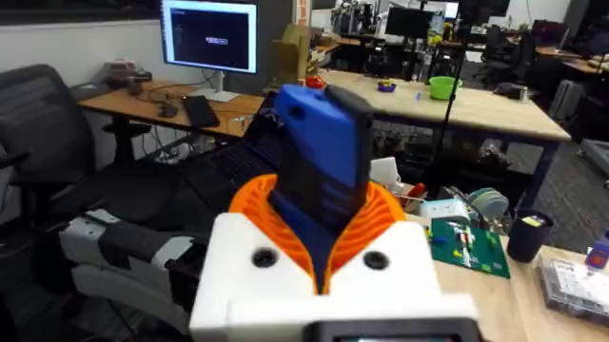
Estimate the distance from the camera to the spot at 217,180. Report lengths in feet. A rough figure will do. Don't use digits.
three feet
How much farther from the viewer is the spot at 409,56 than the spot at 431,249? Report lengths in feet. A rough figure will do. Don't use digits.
fifteen feet
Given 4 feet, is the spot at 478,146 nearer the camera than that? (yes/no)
no
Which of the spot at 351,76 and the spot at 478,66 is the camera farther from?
the spot at 478,66
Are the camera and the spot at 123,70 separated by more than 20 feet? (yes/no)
no
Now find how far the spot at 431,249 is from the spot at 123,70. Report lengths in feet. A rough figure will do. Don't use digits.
seven feet
